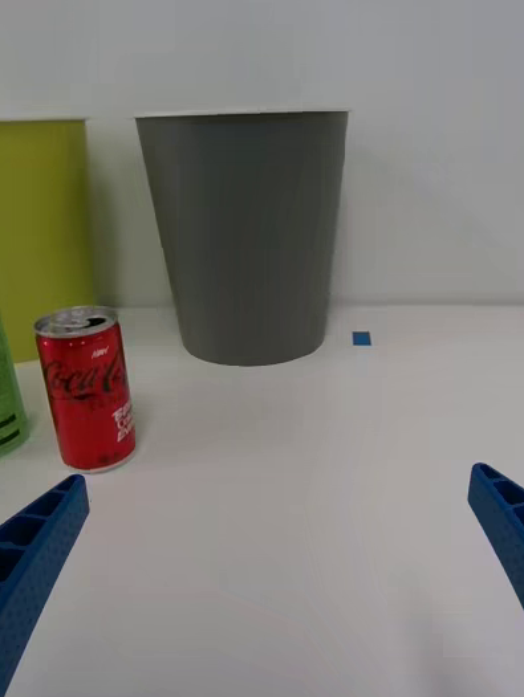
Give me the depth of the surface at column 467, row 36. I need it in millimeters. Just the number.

528

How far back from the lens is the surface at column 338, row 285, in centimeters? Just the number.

66.0

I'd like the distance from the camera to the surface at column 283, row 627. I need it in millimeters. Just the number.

250

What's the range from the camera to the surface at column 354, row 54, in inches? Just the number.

21.5

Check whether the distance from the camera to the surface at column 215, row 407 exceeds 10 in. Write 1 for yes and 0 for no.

1

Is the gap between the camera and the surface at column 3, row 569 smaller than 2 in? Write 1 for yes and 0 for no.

0

